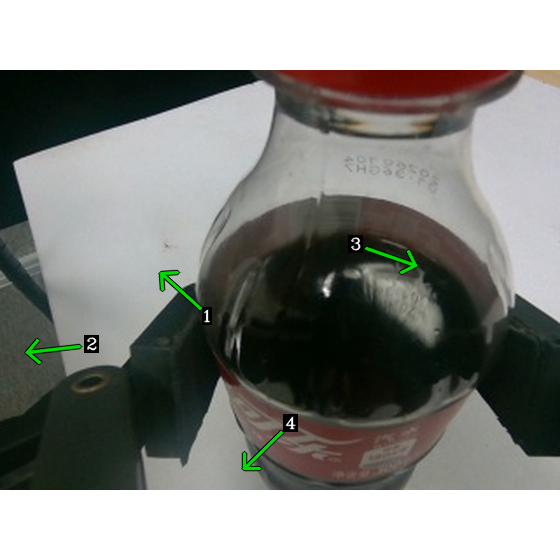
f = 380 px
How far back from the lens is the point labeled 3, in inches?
2.5 in
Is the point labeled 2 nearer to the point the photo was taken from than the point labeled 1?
no
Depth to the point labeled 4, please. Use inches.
7.1 in
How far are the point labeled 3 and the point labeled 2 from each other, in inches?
46.9 in
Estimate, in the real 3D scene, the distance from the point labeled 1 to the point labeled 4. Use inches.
5.5 in
